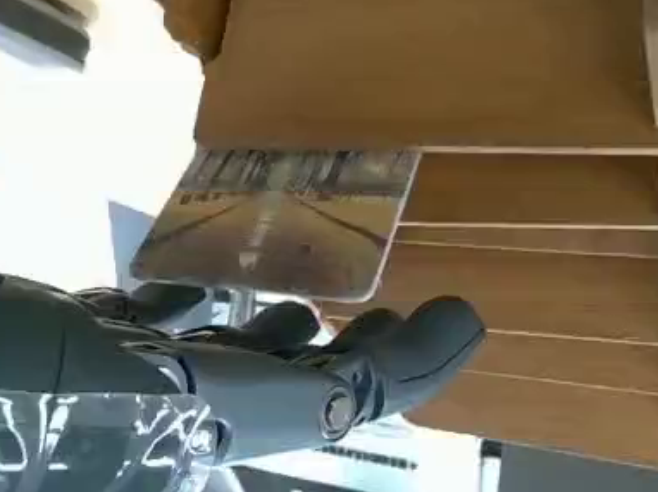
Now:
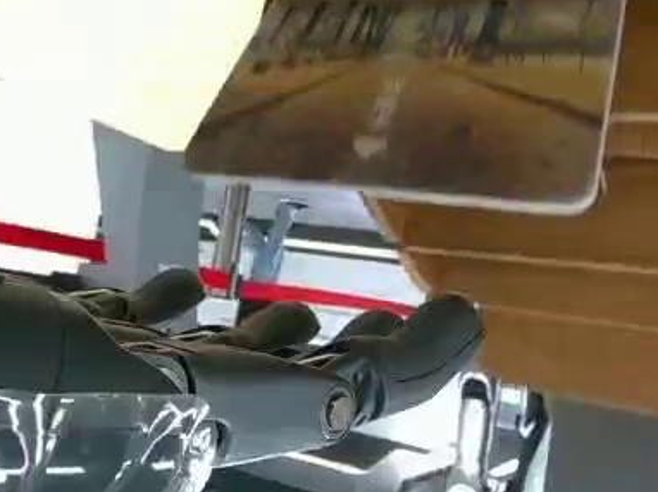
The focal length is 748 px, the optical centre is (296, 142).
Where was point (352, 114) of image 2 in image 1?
[240, 235]
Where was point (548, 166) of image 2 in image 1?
[350, 273]
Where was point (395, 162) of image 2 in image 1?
[260, 271]
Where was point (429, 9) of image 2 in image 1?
[299, 157]
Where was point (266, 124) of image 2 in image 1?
[184, 242]
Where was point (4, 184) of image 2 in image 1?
[19, 255]
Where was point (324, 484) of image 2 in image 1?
out of view
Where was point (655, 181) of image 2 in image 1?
[506, 262]
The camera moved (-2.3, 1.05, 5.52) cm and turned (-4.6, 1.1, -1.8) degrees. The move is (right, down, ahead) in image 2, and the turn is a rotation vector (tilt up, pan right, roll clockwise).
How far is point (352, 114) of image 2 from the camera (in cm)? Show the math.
Same point in image 1: (240, 235)
Lens distortion: small
Corrected for the turn = (240, 235) rotated by (4.6, -1.1, 1.8) degrees = (224, 173)
Shift in x = 224 - 352 = -128 px
Pixels from centre = 224 - 296 = -72 px
Depth = (focal length * move right - pixels from centre * move ahead) / shift = (748 * (-2.3) - (-72) * 5.52) / (-128) = (-1720.4 - (-397.44)) / (-128) = -1322.96 / (-128) = 10.3 cm
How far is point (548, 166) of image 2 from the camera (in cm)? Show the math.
Same point in image 1: (350, 273)
Lens distortion: small
Corrected for the turn = (350, 273) rotated by (4.6, -1.1, 1.8) degrees = (332, 213)
Shift in x = 332 - 548 = -216 px
Pixels from centre = 332 - 296 = 36 px
Depth = (focal length * move right - pixels from centre * move ahead) / shift = (748 * (-2.3) - 36 * 5.52) / (-216) = (-1720.4 - 198.72) / (-216) = -1919.12 / (-216) = 8.9 cm
